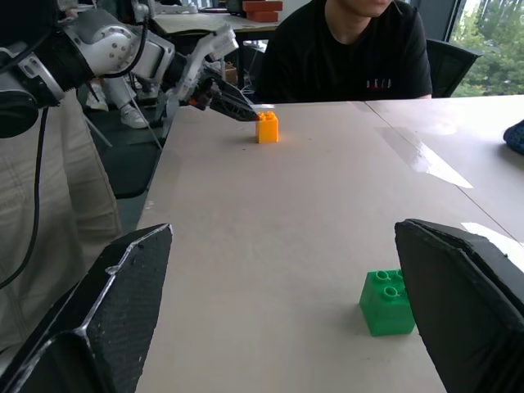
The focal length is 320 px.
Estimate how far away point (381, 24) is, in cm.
78.3
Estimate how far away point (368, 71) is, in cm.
81.5
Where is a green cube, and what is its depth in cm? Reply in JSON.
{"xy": [386, 304], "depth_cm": 20.5}
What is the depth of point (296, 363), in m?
0.213
